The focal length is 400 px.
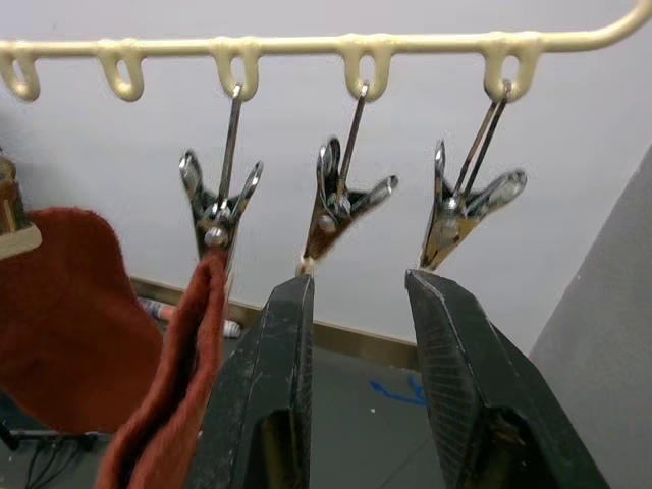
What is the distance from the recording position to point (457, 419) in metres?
0.068

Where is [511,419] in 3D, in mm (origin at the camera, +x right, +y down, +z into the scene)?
(28, 27, 60)

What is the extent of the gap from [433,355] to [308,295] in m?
0.031

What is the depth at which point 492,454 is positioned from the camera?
6.2 cm

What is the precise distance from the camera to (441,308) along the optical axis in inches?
3.15

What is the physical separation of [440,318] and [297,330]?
2.8 cm

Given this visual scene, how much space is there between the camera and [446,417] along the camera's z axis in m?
0.074

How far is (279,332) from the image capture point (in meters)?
0.074

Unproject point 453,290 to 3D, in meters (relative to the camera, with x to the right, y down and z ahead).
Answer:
(0.027, 0.010, 0.085)

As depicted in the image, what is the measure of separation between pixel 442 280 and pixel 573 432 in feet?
0.128

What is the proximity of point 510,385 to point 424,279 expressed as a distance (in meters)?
0.035

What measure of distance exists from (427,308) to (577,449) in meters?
0.038

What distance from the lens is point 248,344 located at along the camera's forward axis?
72 mm

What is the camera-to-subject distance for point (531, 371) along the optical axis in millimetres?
67

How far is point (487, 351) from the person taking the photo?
0.225ft

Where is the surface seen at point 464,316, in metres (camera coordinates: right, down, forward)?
(0.027, 0.014, 0.077)

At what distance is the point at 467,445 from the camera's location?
2.57 inches
